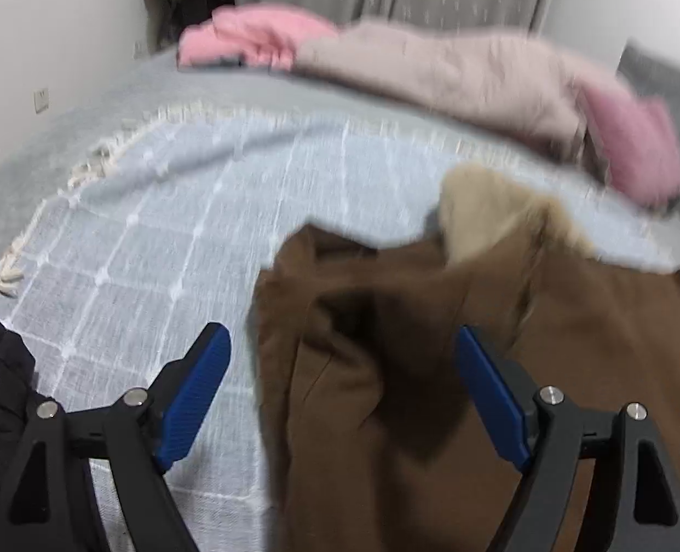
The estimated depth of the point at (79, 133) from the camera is 13 inches.
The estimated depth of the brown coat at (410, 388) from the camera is 7 inches.
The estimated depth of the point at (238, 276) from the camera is 10 inches.
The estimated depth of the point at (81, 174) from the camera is 11 inches.
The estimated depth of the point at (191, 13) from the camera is 53 inches.
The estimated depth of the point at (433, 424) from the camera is 7 inches.
